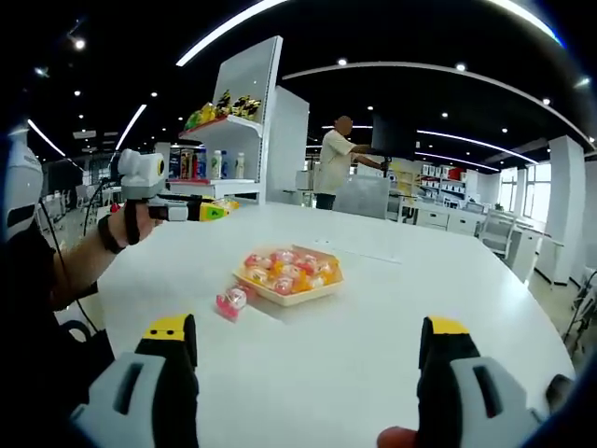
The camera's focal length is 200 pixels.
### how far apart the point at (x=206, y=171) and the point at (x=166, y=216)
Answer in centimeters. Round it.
110 cm.

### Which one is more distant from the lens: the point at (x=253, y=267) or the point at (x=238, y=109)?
The point at (x=238, y=109).

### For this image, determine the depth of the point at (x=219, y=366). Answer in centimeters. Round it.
16 cm.

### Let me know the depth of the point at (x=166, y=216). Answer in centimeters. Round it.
24 cm.

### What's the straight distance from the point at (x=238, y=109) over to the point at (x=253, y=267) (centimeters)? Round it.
104 cm.

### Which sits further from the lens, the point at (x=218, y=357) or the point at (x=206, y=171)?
The point at (x=206, y=171).

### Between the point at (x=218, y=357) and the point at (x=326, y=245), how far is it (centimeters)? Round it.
47 cm.

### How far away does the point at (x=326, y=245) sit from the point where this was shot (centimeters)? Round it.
60 cm.

